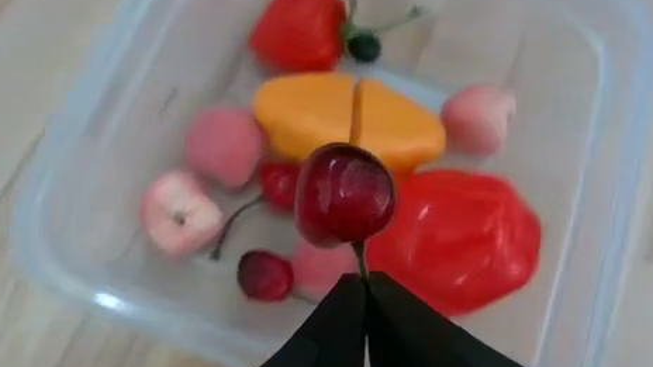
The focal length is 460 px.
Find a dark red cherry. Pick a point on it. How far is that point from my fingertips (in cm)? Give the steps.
Where the fingertips would meet: pixel (361, 293), depth: about 11.0 cm
Dark red cherry: pixel (345, 197), depth: about 9.4 cm
Ahead = object depth - fingertip depth = 9.4 - 11.0 = -1.6 cm
Right of the fingertips: about -0.5 cm
Down from the fingertips: about -2.2 cm
Straight-line distance = sqrt(ahead^2 + right^2 + down^2) = sqrt((-1.6)^2 + (-0.5)^2 + (-2.2)^2) = 2.8 cm
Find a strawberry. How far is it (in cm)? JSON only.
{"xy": [297, 27], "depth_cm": 18.1}
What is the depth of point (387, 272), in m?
0.157
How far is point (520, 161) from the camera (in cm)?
22.0
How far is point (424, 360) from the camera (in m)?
0.065
